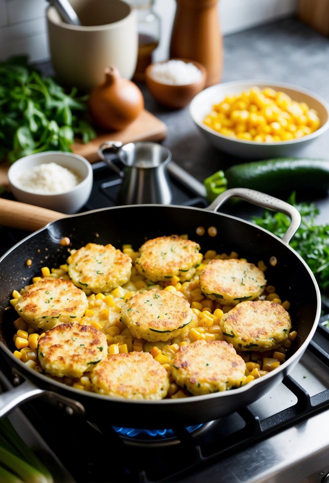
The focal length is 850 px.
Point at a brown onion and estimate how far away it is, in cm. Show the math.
Location: (115, 101)
Edge pixels: (111, 130), (114, 65)
Span in pixels = sqrt((114 - 111)^2 + (130 - 65)^2) = 65 px
Physical span ≈ 9.2 cm
Distance = focal length * physical span / span in pixels = 850 * 9.2 / 65 = 120.3 cm
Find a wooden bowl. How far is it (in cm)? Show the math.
Location: (175, 89)
Edge pixels: (149, 90), (205, 84)
Span in pixels = sqrt((205 - 149)^2 + (90 - 84)^2) = 56 px
Physical span ≈ 8.7 cm
Distance = focal length * physical span / span in pixels = 850 * 8.7 / 56 = 132.1 cm
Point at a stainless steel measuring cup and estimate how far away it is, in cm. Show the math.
Location: (140, 171)
Edge pixels: (113, 141), (168, 203)
Span in pixels = sqrt((168 - 113)^2 + (203 - 141)^2) = 83 px
Physical span ≈ 11.0 cm
Distance = focal length * physical span / span in pixels = 850 * 11.0 / 83 = 112.7 cm
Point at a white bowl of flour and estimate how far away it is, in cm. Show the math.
Location: (52, 181)
Edge pixels: (8, 176), (91, 185)
Span in pixels = sqrt((91 - 8)^2 + (185 - 176)^2) = 83 px
Physical span ≈ 10.9 cm
Distance = focal length * physical span / span in pixels = 850 * 10.9 / 83 = 111.6 cm
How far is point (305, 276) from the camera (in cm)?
92.5
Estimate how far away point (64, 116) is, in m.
1.200
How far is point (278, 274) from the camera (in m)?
0.973
